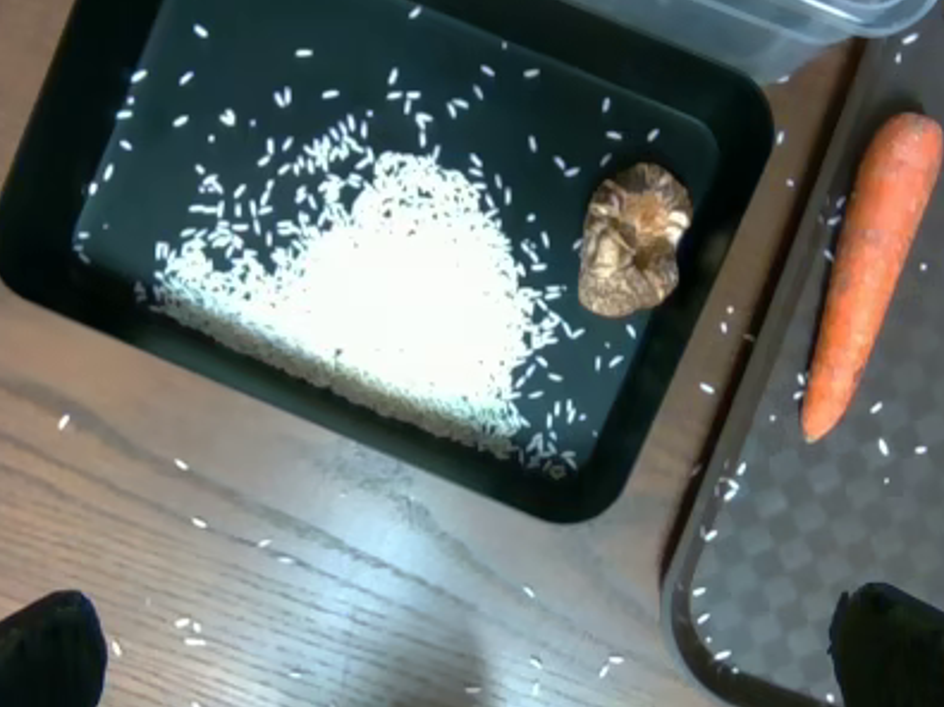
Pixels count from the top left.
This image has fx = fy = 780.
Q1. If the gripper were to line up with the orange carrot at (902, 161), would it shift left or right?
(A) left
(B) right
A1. (B)

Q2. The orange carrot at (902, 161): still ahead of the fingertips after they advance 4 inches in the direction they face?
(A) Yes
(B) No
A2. (A)

